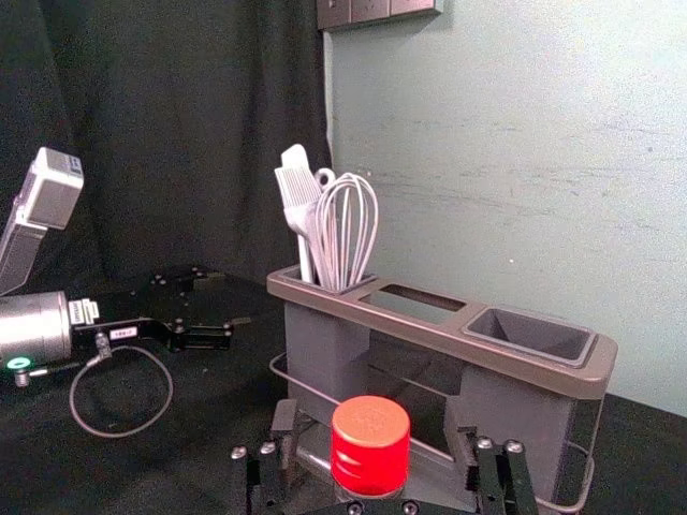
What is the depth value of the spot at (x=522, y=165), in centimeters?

73.6 centimeters

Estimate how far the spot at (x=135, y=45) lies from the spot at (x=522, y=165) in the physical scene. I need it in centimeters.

69.4 centimeters

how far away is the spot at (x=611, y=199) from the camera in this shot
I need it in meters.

0.668 meters

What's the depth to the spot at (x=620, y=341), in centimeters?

71.1 centimeters

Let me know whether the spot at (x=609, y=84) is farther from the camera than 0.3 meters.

yep

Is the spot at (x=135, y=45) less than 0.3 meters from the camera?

nope

